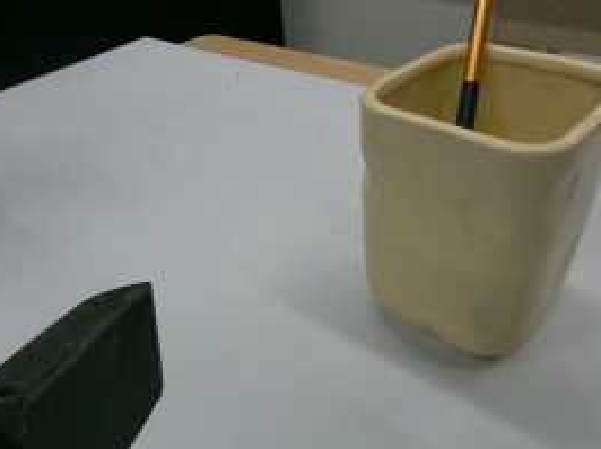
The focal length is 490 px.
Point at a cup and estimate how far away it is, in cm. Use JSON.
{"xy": [480, 197], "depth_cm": 16.3}
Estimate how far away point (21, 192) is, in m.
0.354
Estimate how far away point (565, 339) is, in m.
0.227
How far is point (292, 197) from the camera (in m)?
0.328
